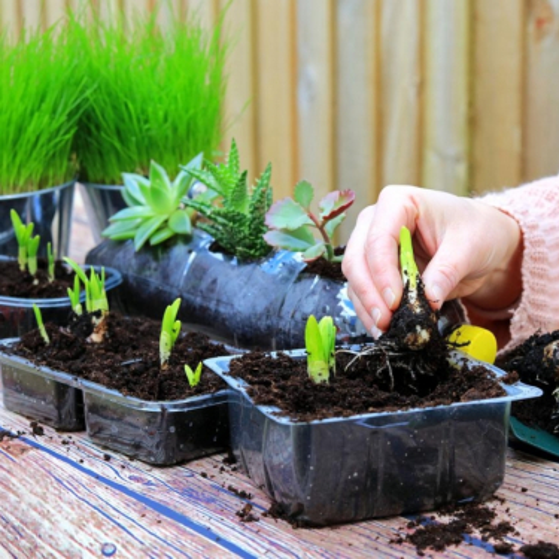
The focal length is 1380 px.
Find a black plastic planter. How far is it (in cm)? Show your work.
Location: (373, 455)
Opposite edges: (236, 455), (504, 455)
Apparent size = 504 - 236 = 268 px
True size ≈ 17.0 cm
Depth = focal length × true size / apparent size = 1380 × 17.0 / 268 = 87.5 cm
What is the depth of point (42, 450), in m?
0.975
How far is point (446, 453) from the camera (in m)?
0.885
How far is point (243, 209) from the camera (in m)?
1.211
